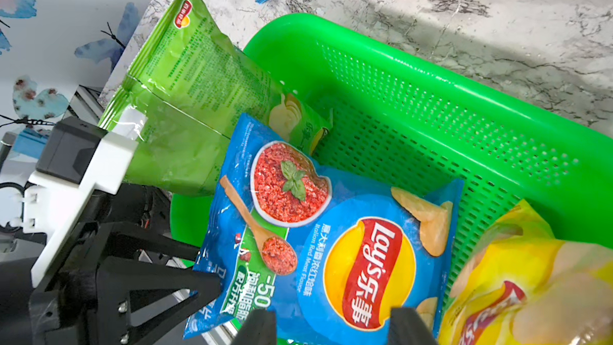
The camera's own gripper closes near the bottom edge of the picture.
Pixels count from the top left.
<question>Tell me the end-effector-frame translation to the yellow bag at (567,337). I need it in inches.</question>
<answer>Right: 3.6in, down: 1.3in, forward: 0.8in</answer>
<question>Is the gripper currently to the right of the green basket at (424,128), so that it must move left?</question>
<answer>No</answer>
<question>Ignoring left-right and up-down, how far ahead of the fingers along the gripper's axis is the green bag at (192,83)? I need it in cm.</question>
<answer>20.2cm</answer>
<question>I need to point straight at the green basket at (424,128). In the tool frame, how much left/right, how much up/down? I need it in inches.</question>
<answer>Right: 4.0in, down: 2.5in</answer>
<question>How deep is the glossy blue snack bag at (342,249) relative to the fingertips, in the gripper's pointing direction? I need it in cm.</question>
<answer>12.3cm</answer>
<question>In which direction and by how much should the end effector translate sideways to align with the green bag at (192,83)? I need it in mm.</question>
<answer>Left: 107mm</answer>
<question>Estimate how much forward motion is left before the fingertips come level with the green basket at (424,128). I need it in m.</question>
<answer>0.259m</answer>
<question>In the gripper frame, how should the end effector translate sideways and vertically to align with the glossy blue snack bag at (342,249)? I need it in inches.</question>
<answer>Right: 0.5in, down: 3.5in</answer>
